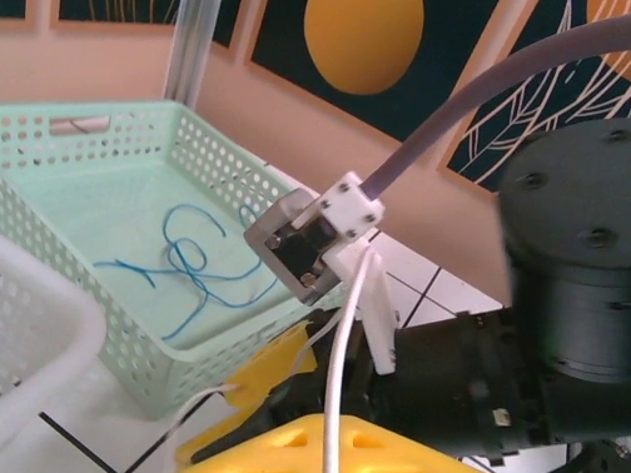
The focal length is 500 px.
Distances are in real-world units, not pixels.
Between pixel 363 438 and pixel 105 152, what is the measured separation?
562 millimetres

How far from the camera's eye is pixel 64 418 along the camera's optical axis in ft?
1.07

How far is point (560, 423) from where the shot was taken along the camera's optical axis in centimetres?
17.2

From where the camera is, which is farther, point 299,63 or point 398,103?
point 299,63

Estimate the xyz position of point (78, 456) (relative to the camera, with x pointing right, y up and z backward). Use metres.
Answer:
(-0.152, -0.140, -0.310)

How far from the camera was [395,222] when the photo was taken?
0.77 metres

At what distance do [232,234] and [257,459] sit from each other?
1.651 ft

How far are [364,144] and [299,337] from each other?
1.789 feet

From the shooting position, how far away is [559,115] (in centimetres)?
62.2

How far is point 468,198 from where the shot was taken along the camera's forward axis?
70.6 centimetres

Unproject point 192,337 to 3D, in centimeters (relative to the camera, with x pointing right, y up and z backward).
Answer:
(-10.6, -8.7, -42.3)

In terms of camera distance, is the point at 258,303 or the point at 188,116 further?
the point at 188,116

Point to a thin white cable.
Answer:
[333, 432]

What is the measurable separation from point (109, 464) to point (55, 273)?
0.423 feet

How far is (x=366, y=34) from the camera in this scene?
0.70 m

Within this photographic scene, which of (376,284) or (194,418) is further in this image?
(194,418)

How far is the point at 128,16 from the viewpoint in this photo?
698 mm

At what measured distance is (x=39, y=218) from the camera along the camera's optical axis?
35.9 centimetres
